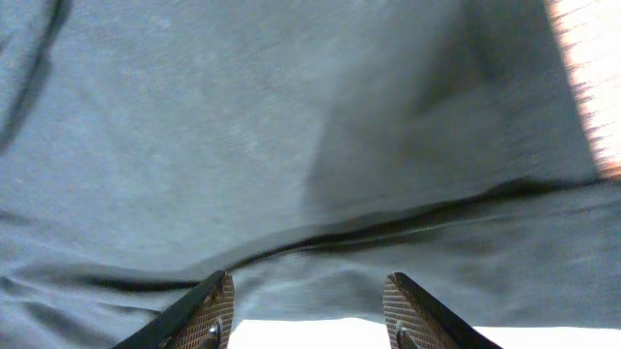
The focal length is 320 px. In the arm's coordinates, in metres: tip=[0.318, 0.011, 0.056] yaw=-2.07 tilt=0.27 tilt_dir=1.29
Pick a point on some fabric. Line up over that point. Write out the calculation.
Fabric: at (231, 130)
Going straight down, the gripper lands at: (344, 185)
Offset right in the image ≈ -0.058 m
Offset up in the image ≈ 0.022 m
Image right, in the arm's axes = (cos(yaw), sin(yaw)) = (cos(-2.07), sin(-2.07)) = (-0.479, -0.878)
Image up, in the arm's axes = (-sin(yaw), cos(yaw)) = (0.878, -0.479)
Move = offset right × image right + offset up × image up = -0.058 × (-0.479, -0.878) + 0.022 × (0.878, -0.479) = (0.047, 0.040) m
New position = tip + move = (0.318, 0.011) + (0.047, 0.040) = (0.365, 0.051) m
Distance to move = √(0.047² + 0.040²) = 0.062 m
Lined up to begin with (within 0.02 m)? 0.062 ≥ 0.02, so no
